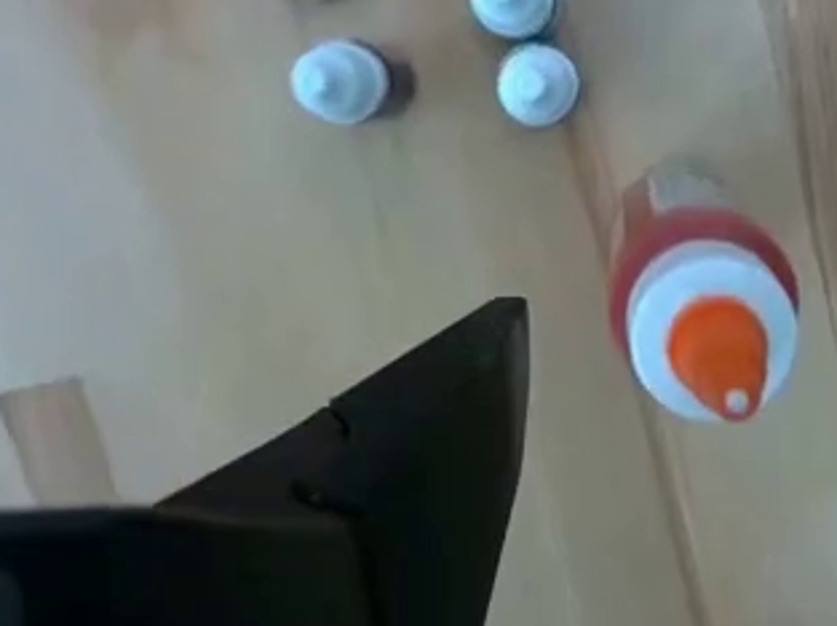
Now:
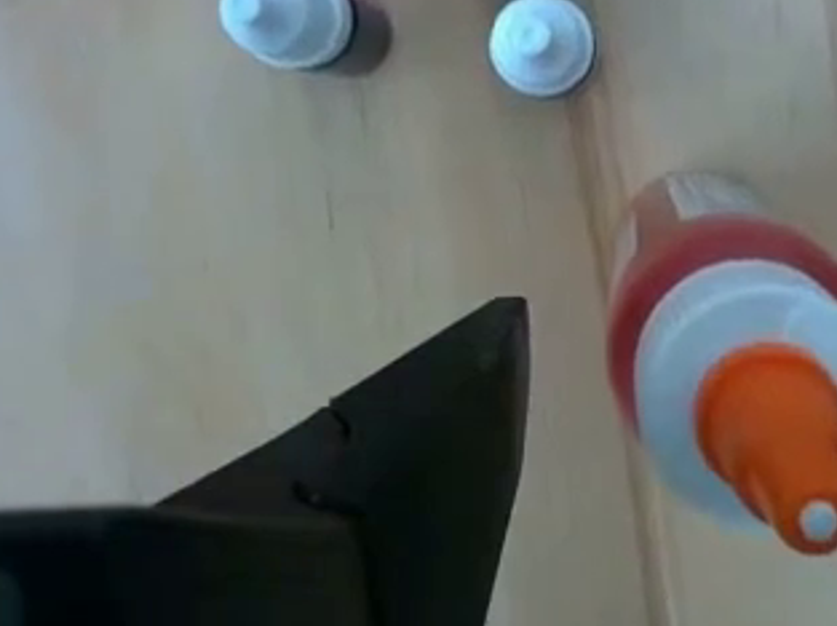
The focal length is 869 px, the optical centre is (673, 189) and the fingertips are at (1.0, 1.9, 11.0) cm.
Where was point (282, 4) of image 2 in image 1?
[340, 78]
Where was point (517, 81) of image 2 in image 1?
[522, 117]
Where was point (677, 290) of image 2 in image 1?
[653, 272]
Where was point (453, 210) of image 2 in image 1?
[479, 221]
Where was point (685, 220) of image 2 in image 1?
[658, 214]
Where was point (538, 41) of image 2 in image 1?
[537, 90]
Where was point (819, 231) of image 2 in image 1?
[762, 210]
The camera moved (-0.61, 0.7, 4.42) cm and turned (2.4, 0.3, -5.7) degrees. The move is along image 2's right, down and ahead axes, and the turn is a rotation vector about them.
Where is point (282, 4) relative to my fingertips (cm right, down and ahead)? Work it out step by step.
In image 1: (340, 78)
Lens distortion: small
With the camera's turn undone = (340, 78) rotated by (-2.4, -0.3, 5.7) degrees = (347, 82)
Parallax in y = 82 - 4 = 78 px
Pixels from centre = 82 - 189 = -107 px
Depth = (focal length * move down - pixels from centre * move ahead) / parallax = (869 * 0.7 - (-107) * 4.42) / 78 = (608.3 - (-472.94)) / 78 = 1081.24 / 78 = 13.9 cm
Right of the camera = (x - centre x) * depth / focal length = (282 - 673) * 13.9 / 869 = -6.3 cm
Down from the camera = (y - centre y) * depth / focal length = (4 - 189) * 13.9 / 869 = -3.0 cm
Offset = (right, down, depth) - fingertips = (-6.3, -3.0, 13.9) - (1.0, 1.9, 11.0) = (-7.3, -4.9, 2.9) cm
Between the fingers? no
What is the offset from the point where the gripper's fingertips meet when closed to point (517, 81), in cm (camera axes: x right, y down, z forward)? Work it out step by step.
In image 1: (522, 117)
Lens distortion: small
With the camera's turn undone = (522, 117) rotated by (-2.4, -0.3, 5.7) degrees = (524, 139)
Parallax in y = 139 - 81 = 58 px
Pixels from centre = 139 - 189 = -50 px
Depth = (focal length * move down - pixels from centre * move ahead) / parallax = (869 * 0.7 - (-50) * 4.42) / 58 = (608.3 - (-221)) / 58 = 829.3 / 58 = 14.3 cm
Right of the camera = (x - centre x) * depth / focal length = (517 - 673) * 14.3 / 869 = -2.6 cm
Down from the camera = (y - centre y) * depth / focal length = (81 - 189) * 14.3 / 869 = -1.8 cm
Offset = (right, down, depth) - fingertips = (-2.6, -1.8, 14.3) - (1.0, 1.9, 11.0) = (-3.6, -3.7, 3.3) cm
Between the fingers? no
